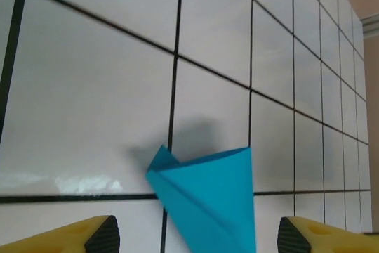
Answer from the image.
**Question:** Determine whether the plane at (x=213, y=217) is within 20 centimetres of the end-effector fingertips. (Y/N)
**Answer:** Y

